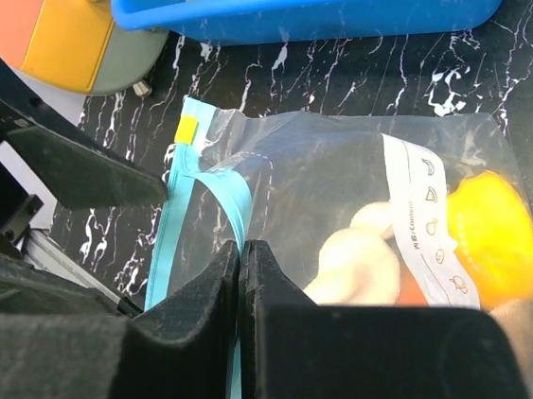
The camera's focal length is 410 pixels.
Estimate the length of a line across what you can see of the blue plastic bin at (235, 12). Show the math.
True size ≈ 36.6 cm
Edges: (112, 7), (497, 7)
Size in the image = 497 - 112 = 385 px
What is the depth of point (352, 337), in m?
0.032
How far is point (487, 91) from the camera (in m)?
0.330
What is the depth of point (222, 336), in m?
0.097
